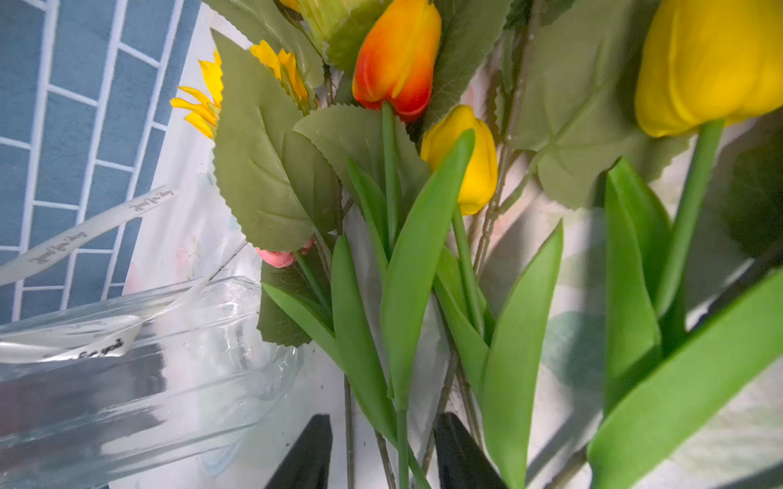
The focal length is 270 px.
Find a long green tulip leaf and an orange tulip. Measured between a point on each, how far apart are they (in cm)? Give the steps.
Long green tulip leaf: at (425, 230), depth ≈ 10.5 cm
Orange tulip: at (395, 63), depth ≈ 10.8 cm
Gap across the image ≈ 6.3 cm
Depth gap = 10.8 − 10.5 = 0.3 cm
Distance = √(gap across the image² + depth gap²) = √(6.3² + 0.3²) = 6.3 cm
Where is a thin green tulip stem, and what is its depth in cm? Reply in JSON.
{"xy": [700, 172], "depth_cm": 8.5}
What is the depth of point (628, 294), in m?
0.096
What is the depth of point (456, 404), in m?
0.140
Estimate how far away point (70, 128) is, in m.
0.274
